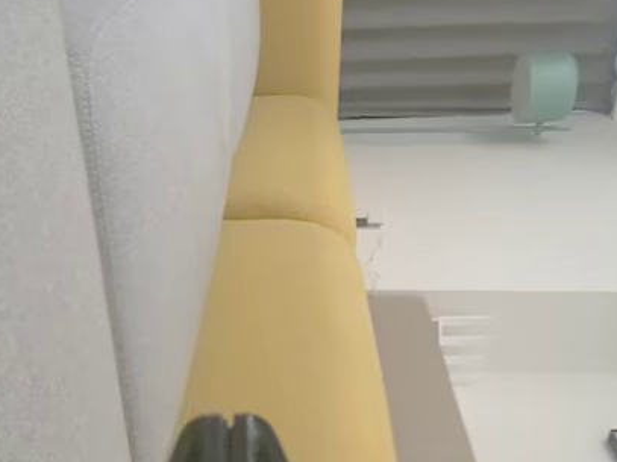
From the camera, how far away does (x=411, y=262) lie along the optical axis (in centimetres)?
237.5

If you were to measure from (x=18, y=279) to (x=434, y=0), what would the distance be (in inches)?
149.46

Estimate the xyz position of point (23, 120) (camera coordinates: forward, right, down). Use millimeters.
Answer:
(343, -131, -51)

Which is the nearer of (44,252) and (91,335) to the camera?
(44,252)

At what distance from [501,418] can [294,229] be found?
82.3 cm

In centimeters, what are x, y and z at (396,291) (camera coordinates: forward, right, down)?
(220.0, 25.4, 18.0)

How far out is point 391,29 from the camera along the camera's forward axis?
3.92 metres

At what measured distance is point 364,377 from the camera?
1.26m

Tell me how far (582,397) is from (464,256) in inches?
21.84

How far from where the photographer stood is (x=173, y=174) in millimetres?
830

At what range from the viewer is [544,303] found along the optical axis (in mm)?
2203

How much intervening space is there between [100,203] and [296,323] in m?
0.75

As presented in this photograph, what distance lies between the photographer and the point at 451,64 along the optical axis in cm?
398.5

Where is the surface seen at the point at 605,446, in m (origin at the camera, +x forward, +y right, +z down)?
(1.961, 0.781, 0.566)

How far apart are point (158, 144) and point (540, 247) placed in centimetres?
193.0

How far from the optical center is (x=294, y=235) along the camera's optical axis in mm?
1754

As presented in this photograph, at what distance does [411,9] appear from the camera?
3.89 m

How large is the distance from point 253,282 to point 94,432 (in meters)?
1.10

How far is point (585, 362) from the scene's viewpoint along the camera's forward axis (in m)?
2.27
